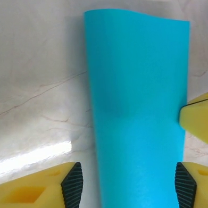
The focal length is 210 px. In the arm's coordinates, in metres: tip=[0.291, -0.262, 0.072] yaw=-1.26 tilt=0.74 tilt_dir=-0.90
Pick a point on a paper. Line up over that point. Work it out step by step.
Paper: pixel (138, 98)
Going straight down, the gripper lands at: (72, 135)
Offset right in the image ≈ 0.032 m
Offset up in the image ≈ 0.024 m
Image right, in the arm's axes = (cos(yaw), sin(yaw)) = (cos(-1.26), sin(-1.26)) = (0.306, -0.952)
Image up, in the arm's axes = (-sin(yaw), cos(yaw)) = (0.952, 0.306)
Move = offset right × image right + offset up × image up = 0.032 × (0.306, -0.952) + 0.024 × (0.952, 0.306) = (0.033, -0.023) m
New position = tip + move = (0.291, -0.262) + (0.033, -0.023) = (0.324, -0.285) m
Length of the move = √(0.033² + (-0.023)²) = 0.040 m
Lined up already (within 0.02 m)? 0.040 ≥ 0.02, so no
